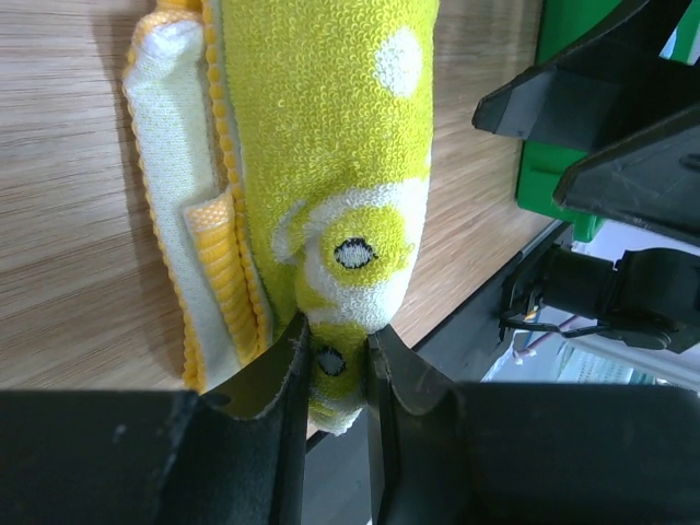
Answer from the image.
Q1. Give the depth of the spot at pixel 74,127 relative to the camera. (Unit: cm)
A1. 9.5 cm.

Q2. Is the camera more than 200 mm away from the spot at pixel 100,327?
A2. No.

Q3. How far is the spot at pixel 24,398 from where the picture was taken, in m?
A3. 0.033 m.

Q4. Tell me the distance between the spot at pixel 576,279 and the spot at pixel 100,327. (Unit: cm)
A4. 41.8 cm.

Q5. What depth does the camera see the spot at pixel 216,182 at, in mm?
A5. 122 mm.

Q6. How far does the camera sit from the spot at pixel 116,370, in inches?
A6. 4.7 in.

